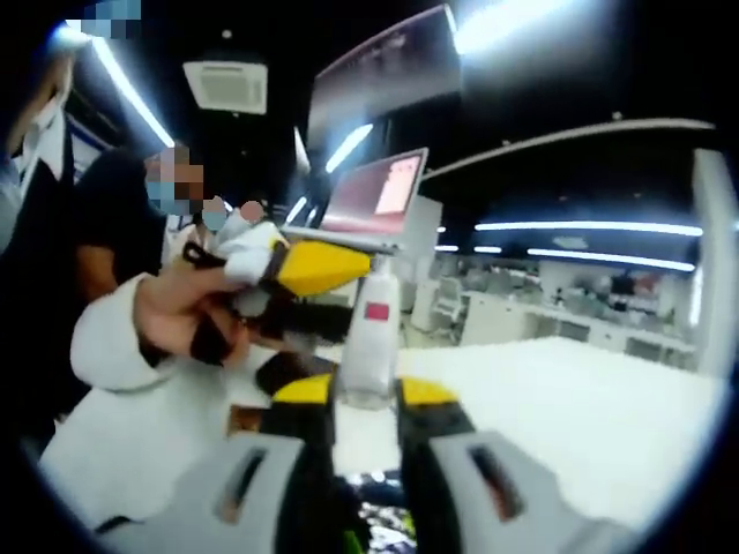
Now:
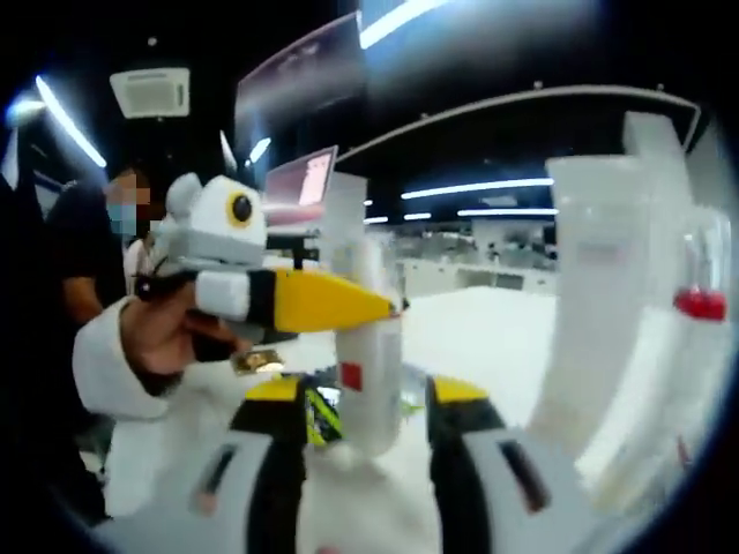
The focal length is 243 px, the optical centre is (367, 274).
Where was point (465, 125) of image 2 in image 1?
[544, 157]
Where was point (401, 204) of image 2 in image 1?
[473, 235]
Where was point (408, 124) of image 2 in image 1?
[489, 150]
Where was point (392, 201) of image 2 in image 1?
[464, 231]
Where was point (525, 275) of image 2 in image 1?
[591, 326]
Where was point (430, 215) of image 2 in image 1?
[500, 249]
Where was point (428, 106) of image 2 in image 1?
[512, 132]
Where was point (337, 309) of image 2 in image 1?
moved
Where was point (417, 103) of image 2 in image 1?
[502, 126]
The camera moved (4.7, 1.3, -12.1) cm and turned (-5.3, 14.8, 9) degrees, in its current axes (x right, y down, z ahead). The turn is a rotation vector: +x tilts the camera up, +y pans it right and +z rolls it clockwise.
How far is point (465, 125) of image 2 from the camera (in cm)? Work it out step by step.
Same point in image 1: (544, 157)
Lens distortion: too large to triangulate
Depth by eye ≈ 279.0 cm
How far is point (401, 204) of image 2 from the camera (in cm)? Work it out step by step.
Same point in image 1: (473, 235)
Lens distortion: too large to triangulate
Depth by eye ≈ 526.5 cm
